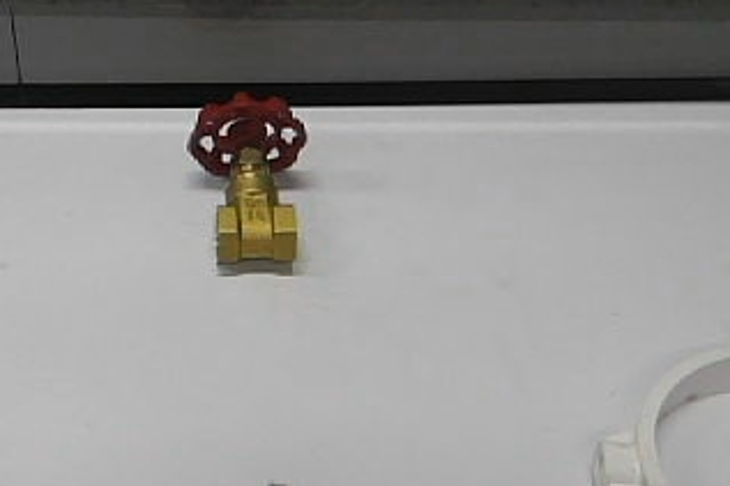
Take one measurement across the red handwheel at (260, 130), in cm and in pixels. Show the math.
Real size ≈ 5.1 cm
Opposite edges: (191, 137), (305, 127)
Size in the image = sqrt((305 - 191)^2 + (137 - 127)^2) = 114 px
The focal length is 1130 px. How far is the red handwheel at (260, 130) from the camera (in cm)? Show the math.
Distance = focal length * real size / size in the image = 1130 * 5.1 / 114 = 50.6 cm
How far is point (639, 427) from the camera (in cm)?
40.6
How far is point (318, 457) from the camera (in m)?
0.410
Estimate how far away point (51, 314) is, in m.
0.458
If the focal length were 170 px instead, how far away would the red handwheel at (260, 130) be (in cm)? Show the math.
Distance = focal length * real size / size in the image = 170 * 5.1 / 114 = 7.6 cm
